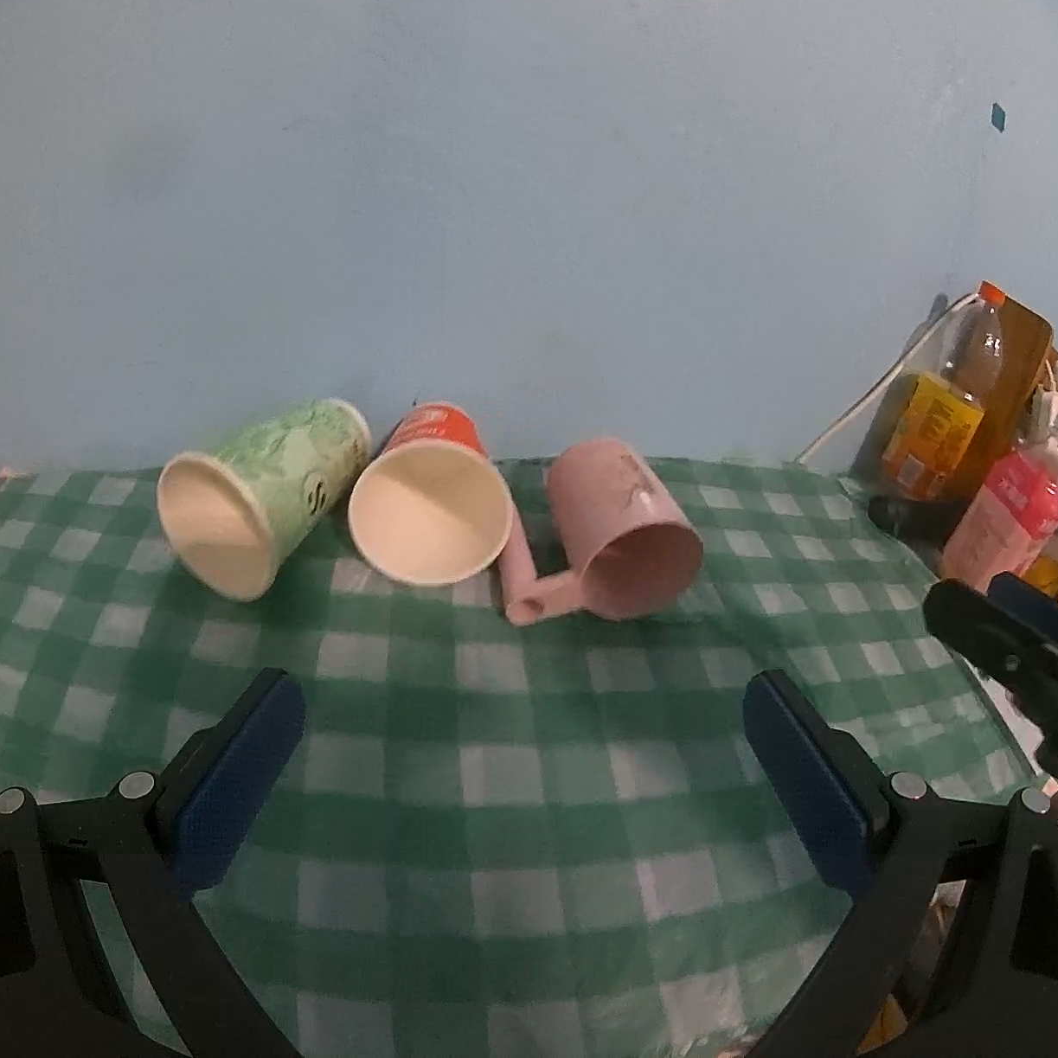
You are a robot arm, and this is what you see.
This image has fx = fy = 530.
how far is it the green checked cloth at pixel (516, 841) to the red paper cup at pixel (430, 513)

About 20.3 centimetres

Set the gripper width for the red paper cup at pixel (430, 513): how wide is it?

About 8.8 centimetres

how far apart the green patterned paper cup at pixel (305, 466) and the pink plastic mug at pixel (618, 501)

About 17.1 centimetres

